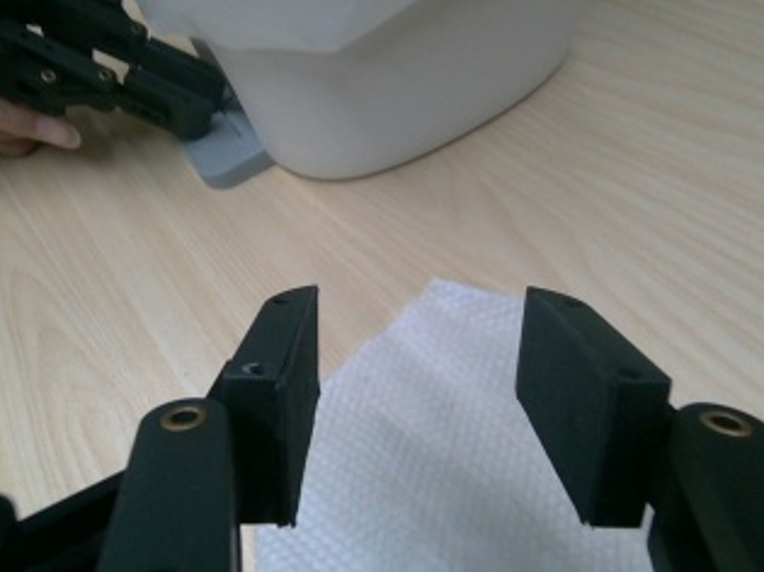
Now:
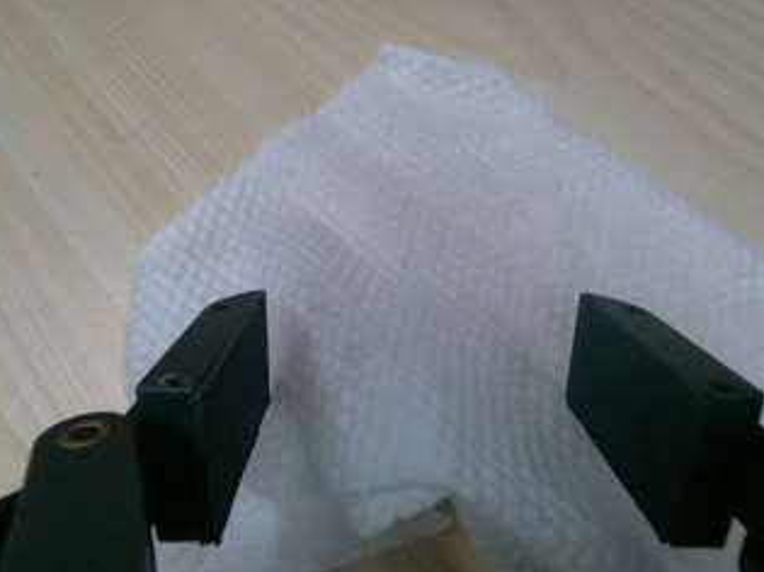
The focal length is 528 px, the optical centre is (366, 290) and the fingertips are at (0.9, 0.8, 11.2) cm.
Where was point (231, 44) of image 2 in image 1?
[323, 272]
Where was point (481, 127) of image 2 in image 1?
[506, 344]
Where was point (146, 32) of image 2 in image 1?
[261, 261]
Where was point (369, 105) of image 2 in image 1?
[423, 326]
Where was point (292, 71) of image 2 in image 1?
[367, 296]
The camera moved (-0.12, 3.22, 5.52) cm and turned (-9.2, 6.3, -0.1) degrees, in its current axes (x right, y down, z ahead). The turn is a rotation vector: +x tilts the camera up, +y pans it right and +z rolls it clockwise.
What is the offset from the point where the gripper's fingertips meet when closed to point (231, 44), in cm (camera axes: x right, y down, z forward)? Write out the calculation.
In image 1: (323, 272)
Lens distortion: small
Without the rotation = (323, 272) rotated by (9.2, -6.3, 0.1) degrees = (262, 185)
Shift in y = 185 - 44 = 141 px
Pixels from centre = 185 - 290 = -105 px
Depth = (focal length * move down - pixels from centre * move ahead) / shift = (528 * 3.22 - (-105) * 5.52) / 141 = (1700.16 - (-579.6)) / 141 = 2279.76 / 141 = 16.2 cm
Right of the camera = (x - centre x) * depth / focal length = (231 - 366) * 16.2 / 528 = -4.1 cm
Down from the camera = (y - centre y) * depth / focal length = (44 - 290) * 16.2 / 528 = -7.5 cm
From the fingertips = (right, down, depth) - fingertips = (-4.1, -7.5, 16.2) - (0.9, 0.8, 11.2) = (-5.0, -8.3, 5.0) cm
Would the fingertips close on that exact spot? no
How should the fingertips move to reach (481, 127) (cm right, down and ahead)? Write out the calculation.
In image 1: (506, 344)
Lens distortion: small
Without the rotation = (506, 344) rotated by (9.2, -6.3, 0.1) degrees = (445, 259)
Shift in y = 259 - 127 = 132 px
Pixels from centre = 259 - 290 = -31 px
Depth = (focal length * move down - pixels from centre * move ahead) / shift = (528 * 3.22 - (-31) * 5.52) / 132 = (1700.16 - (-171.12)) / 132 = 1871.28 / 132 = 14.2 cm
Right of the camera = (x - centre x) * depth / focal length = (481 - 366) * 14.2 / 528 = 3.1 cm
Down from the camera = (y - centre y) * depth / focal length = (127 - 290) * 14.2 / 528 = -4.4 cm
From the fingertips = (right, down, depth) - fingertips = (3.1, -4.4, 14.2) - (0.9, 0.8, 11.2) = (2.2, -5.2, 3.0) cm
Would the fingertips close on that exact spot? no
